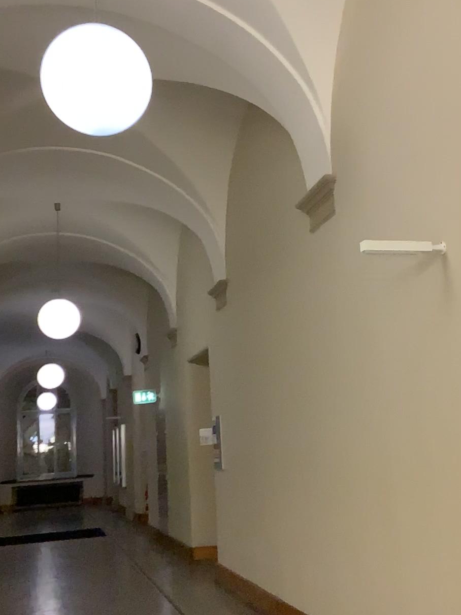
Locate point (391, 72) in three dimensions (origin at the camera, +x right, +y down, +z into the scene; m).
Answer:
(0.92, -1.35, 4.55)

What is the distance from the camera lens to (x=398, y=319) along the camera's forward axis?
178 inches

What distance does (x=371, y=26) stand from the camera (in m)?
4.81

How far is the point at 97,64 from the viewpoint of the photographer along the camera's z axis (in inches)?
139

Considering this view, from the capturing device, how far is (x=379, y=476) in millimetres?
4743

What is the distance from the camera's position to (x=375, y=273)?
15.9 ft

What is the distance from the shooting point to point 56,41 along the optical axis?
11.7 feet

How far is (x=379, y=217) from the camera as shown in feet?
15.5

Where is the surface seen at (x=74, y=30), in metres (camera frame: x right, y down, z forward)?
(-0.68, -1.21, 3.54)

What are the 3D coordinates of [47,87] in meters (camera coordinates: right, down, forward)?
(-0.80, -0.97, 3.59)

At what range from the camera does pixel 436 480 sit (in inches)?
163

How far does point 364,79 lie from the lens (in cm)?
490
